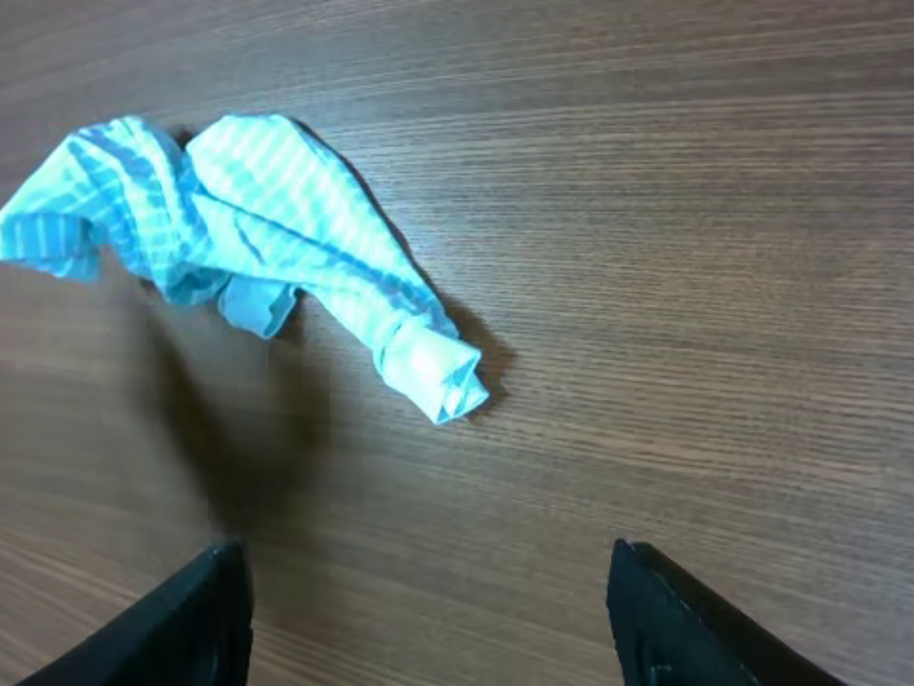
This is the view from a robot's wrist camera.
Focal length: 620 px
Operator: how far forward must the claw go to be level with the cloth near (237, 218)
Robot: About 24.3 centimeters
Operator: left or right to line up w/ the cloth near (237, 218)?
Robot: Left
